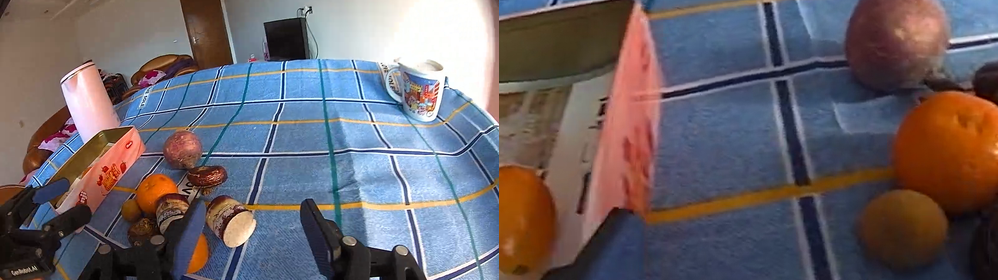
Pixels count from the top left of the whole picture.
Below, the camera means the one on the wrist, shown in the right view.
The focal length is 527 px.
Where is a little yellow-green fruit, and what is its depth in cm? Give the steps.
Location: (903, 227)
Endpoints: (882, 266), (922, 194)
Apparent span = √((922 − 882)² + (266 − 194)²) = 82 px
True span ≈ 2.7 cm
Depth = focal length × true span / apparent span = 527 × 2.7 / 82 = 17.4 cm
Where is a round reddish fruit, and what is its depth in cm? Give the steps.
Location: (896, 37)
Endpoints: (846, 33), (947, 45)
Apparent span = √((947 − 846)² + (45 − 33)²) = 102 px
True span ≈ 4.5 cm
Depth = focal length × true span / apparent span = 527 × 4.5 / 102 = 23.2 cm
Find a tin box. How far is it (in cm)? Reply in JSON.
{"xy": [633, 107], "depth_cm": 19.6}
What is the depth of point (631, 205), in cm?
17.2
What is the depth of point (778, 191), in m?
0.20
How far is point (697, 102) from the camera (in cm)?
24.6
